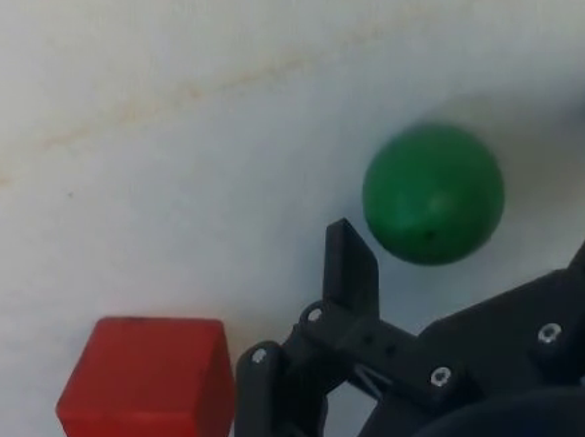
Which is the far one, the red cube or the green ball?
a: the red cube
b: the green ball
a

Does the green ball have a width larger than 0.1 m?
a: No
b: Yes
a

